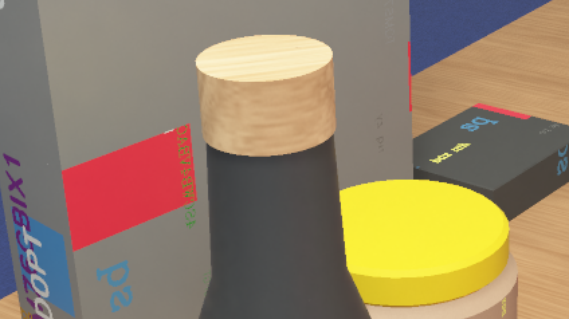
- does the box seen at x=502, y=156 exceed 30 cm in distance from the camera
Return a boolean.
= True
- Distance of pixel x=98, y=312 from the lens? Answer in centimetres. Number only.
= 57.5
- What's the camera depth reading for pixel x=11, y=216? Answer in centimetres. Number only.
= 59.0
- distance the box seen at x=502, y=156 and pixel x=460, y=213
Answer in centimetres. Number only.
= 24.1
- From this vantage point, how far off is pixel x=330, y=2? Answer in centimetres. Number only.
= 61.6
